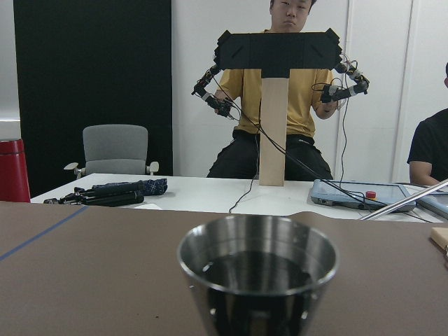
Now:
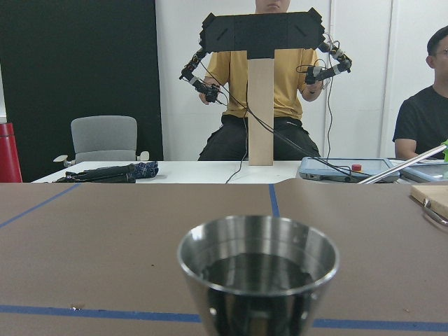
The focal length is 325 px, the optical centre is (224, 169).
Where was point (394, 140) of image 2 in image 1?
[409, 162]
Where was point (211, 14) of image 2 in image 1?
[226, 31]
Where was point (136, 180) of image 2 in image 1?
[145, 198]
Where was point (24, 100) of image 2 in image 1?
[38, 106]
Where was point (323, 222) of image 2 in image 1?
[338, 269]
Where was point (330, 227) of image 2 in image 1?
[345, 277]
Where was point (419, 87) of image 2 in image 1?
[436, 108]
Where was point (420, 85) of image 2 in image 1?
[437, 106]
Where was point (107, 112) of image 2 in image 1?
[119, 121]
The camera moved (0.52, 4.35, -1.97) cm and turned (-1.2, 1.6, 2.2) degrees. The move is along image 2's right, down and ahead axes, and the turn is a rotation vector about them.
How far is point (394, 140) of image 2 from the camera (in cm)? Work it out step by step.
In image 1: (409, 162)
Lens distortion: small
With the camera's turn undone = (409, 162) rotated by (1.2, -1.6, -2.2) degrees = (397, 149)
Shift in y = 149 - 140 = 9 px, too small to triangulate
Depth ~ 170.5 cm
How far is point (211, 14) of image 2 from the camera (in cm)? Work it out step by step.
In image 1: (226, 31)
Lens distortion: small
With the camera's turn undone = (226, 31) rotated by (1.2, -1.6, -2.2) degrees = (211, 23)
Shift in y = 23 - 14 = 9 px, too small to triangulate
Depth ~ 114.9 cm
